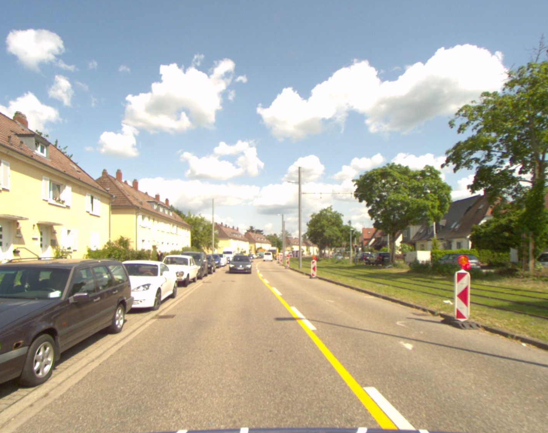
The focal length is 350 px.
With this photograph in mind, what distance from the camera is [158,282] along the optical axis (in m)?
9.58

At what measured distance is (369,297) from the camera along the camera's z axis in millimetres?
15284

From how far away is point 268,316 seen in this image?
1017 centimetres

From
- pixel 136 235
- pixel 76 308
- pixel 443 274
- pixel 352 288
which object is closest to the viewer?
pixel 76 308

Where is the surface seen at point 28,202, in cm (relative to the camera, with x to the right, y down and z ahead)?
(-1308, -74, 1760)

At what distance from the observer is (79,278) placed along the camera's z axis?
17.2ft

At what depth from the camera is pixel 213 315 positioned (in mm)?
9287

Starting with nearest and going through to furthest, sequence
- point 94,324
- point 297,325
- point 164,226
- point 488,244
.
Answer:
1. point 94,324
2. point 297,325
3. point 488,244
4. point 164,226

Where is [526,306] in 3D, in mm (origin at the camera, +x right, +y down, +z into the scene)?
(9358, 3438, 13657)

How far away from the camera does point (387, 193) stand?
1367 inches

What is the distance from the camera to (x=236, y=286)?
17.0 m

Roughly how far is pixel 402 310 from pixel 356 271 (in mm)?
31582

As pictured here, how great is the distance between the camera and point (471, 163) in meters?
22.1

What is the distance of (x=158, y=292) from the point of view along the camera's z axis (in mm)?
9285

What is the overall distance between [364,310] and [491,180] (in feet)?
49.9

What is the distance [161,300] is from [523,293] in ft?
55.5

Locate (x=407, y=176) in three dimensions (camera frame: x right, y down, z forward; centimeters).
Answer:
(1291, -367, 3630)

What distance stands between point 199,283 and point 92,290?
44.2 feet

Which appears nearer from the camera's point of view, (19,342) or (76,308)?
(19,342)

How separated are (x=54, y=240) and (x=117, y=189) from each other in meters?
19.2

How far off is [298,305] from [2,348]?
396 inches

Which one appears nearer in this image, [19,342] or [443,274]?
[19,342]
